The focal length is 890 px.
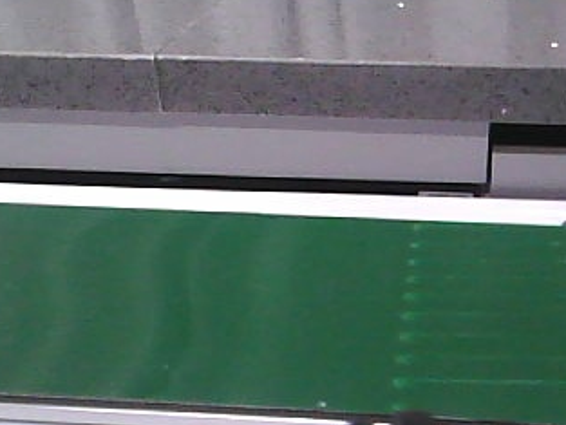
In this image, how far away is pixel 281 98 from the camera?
0.592 meters

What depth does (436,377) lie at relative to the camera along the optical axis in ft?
1.023

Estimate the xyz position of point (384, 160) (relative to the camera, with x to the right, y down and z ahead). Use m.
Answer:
(0.070, -0.036, 0.611)

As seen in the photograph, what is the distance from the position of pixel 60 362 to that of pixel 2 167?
36.5cm

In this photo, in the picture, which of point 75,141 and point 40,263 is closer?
point 40,263

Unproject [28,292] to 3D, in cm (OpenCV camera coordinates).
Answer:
(-10.5, 3.3, 38.4)

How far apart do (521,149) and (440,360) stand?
1.033ft

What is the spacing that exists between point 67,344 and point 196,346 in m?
0.049

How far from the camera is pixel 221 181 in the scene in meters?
0.644

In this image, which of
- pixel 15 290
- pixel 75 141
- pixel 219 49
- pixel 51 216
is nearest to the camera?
pixel 15 290

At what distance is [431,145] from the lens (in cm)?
60.0

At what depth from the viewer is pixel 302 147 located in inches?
24.36

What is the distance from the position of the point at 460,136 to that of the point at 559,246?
0.211m

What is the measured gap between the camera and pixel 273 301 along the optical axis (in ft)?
1.198

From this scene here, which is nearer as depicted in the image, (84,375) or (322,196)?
(84,375)

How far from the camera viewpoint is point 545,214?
22.63 inches

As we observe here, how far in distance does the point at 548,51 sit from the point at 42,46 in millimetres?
339

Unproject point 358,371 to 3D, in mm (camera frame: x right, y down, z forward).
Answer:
(27, 57, 318)

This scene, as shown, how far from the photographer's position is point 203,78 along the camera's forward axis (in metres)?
0.596

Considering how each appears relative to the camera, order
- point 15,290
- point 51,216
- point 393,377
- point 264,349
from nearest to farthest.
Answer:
point 393,377 → point 264,349 → point 15,290 → point 51,216

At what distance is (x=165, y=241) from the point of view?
418 millimetres

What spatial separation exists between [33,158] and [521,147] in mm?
346

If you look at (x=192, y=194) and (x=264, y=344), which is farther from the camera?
(x=192, y=194)
